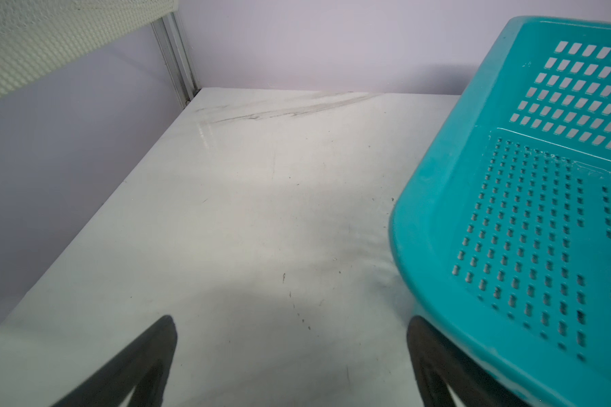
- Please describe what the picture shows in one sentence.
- The picture shows a teal perforated basket on the right side of a scuffed white surface, with two dark gripper fingers at the bottom edge and a pale textured object at the upper left.
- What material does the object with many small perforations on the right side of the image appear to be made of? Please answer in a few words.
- Smooth, molded plastic
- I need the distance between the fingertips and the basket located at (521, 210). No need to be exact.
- about 9 inches
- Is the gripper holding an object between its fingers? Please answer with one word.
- No
